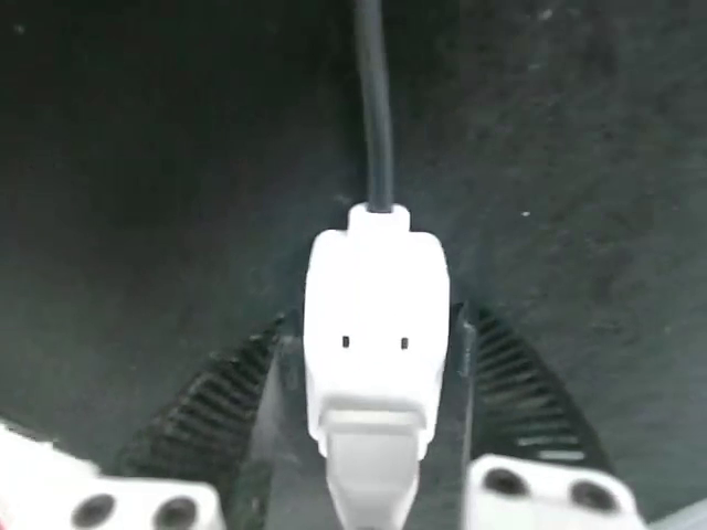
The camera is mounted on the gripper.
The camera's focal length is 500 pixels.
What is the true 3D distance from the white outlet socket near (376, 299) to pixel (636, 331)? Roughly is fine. around 6cm
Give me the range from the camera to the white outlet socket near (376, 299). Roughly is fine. around 10cm
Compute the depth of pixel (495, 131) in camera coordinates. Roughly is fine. around 9cm
